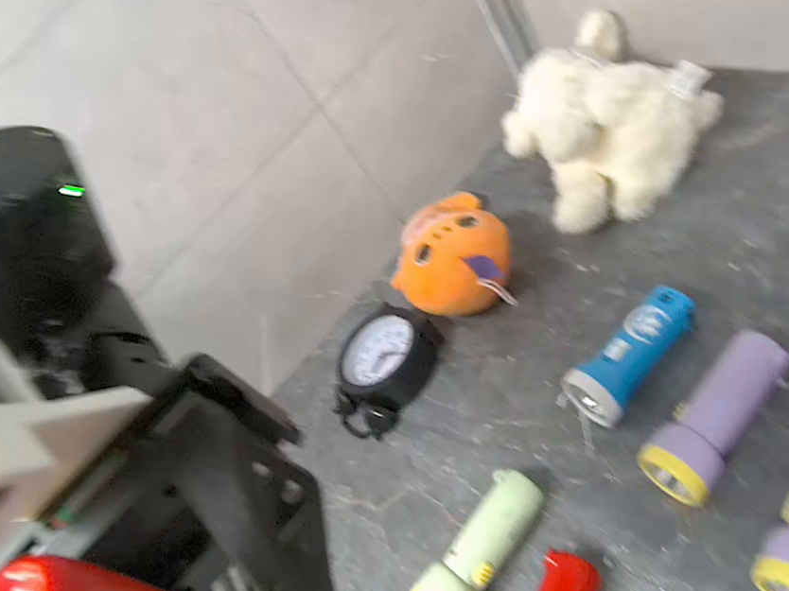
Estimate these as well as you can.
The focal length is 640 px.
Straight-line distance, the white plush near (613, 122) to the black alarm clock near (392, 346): 11.7 inches.
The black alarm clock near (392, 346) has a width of 5.5 inches.
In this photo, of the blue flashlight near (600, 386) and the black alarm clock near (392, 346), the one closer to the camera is the blue flashlight.
